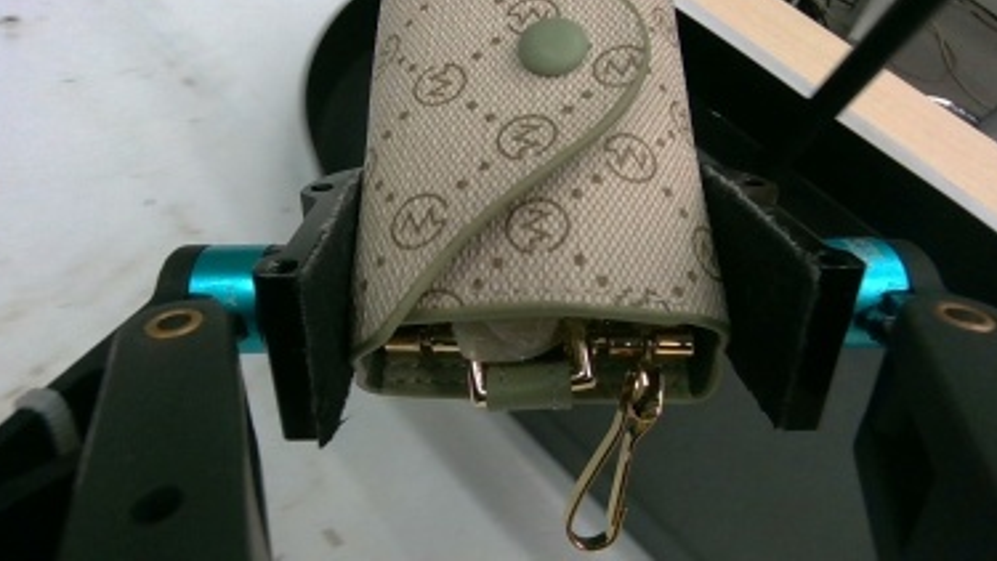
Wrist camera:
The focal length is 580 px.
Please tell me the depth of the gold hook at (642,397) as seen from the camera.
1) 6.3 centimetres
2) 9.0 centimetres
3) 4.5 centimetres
2)
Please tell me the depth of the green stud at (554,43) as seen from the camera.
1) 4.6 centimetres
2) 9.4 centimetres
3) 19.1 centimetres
2)
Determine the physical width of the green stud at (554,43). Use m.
0.011 metres.
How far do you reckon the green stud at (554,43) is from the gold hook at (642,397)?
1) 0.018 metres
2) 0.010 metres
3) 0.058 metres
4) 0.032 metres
3)
